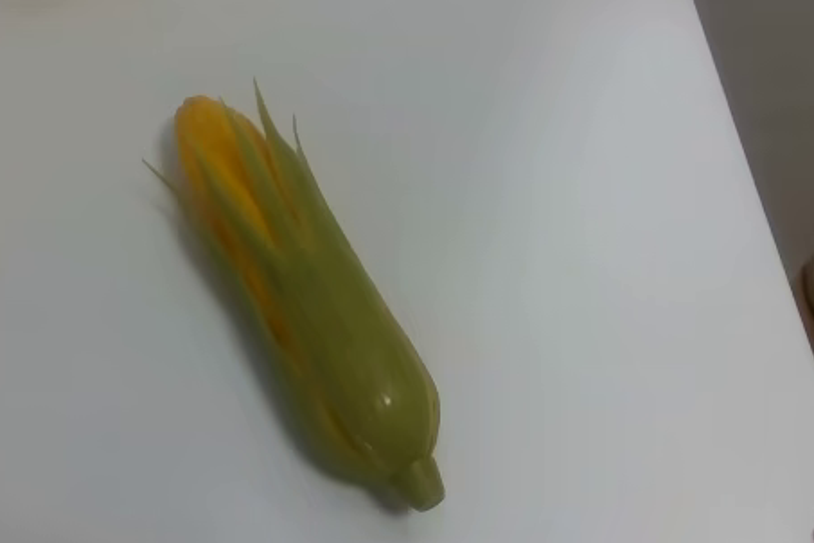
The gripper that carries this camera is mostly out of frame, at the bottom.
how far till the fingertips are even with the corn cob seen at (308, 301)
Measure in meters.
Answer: 0.249 m
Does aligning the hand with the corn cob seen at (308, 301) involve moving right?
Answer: no
